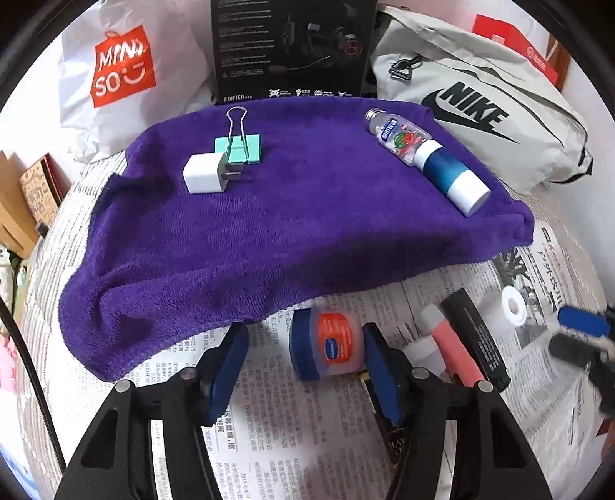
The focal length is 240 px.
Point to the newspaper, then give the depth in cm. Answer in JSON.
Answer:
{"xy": [299, 415], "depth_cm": 10.2}

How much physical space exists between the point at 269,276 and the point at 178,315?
5.2 centimetres

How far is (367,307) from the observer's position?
0.135m

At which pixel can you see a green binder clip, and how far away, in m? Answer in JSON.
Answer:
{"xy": [240, 148], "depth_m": 0.183}

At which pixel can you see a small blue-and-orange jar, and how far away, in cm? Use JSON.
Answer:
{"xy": [327, 348], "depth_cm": 10.3}

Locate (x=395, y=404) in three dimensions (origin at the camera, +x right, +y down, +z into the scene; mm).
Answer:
(31, 46, 65)

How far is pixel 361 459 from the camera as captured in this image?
0.089m

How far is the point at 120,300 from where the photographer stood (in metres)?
0.087

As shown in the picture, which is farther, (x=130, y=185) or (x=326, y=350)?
(x=130, y=185)

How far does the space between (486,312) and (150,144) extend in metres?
0.325

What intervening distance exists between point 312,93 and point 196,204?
0.248 metres

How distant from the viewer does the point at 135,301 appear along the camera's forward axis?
0.089 metres

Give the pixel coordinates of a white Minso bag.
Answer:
[122,73]

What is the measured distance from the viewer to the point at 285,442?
0.309 ft

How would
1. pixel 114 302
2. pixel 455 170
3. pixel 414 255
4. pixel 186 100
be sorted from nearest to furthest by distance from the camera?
pixel 114 302 → pixel 414 255 → pixel 455 170 → pixel 186 100

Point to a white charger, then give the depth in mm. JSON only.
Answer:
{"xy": [203, 174], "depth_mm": 151}

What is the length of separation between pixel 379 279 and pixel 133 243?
0.515ft

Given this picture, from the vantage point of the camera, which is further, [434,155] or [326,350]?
[434,155]

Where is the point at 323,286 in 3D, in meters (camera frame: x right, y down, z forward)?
(0.010, 0.010, 0.125)

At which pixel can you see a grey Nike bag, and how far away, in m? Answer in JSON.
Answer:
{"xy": [477, 112], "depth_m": 0.194}

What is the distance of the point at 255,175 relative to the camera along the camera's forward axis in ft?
0.595

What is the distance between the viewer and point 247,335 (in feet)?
0.387

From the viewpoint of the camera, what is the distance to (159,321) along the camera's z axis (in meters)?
0.103
